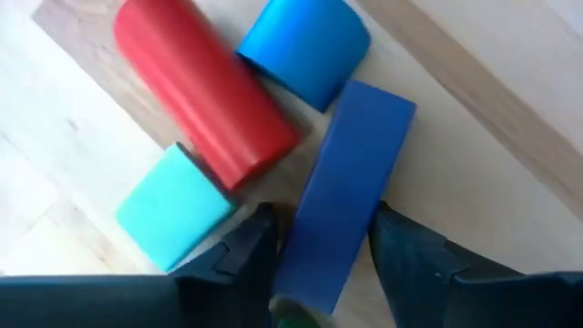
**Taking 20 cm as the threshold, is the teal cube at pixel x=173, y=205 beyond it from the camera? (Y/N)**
N

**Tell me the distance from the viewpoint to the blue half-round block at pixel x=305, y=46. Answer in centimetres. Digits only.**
8.9

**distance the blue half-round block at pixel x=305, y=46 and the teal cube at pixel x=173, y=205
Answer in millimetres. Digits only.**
66

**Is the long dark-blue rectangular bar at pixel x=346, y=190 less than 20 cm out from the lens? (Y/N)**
Y

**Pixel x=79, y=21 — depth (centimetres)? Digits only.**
11.4

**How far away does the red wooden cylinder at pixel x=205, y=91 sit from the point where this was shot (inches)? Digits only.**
3.4

